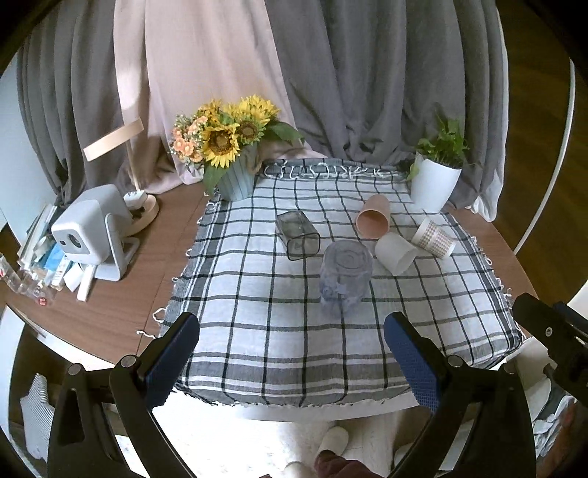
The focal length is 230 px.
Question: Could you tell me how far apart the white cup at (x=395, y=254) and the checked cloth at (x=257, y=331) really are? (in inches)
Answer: In the real scene, the white cup at (x=395, y=254) and the checked cloth at (x=257, y=331) are separated by 10.6 in, point to point.

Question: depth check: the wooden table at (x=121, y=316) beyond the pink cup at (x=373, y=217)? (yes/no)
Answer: No

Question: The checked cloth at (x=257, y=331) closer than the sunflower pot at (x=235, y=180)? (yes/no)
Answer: Yes

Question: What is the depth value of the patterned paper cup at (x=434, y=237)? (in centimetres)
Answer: From where the picture was taken, the patterned paper cup at (x=434, y=237) is about 40.6 cm away.

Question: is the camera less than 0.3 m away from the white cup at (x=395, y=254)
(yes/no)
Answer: No

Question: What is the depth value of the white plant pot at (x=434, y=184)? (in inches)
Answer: From the viewpoint of this photo, the white plant pot at (x=434, y=184) is 19.1 in away.

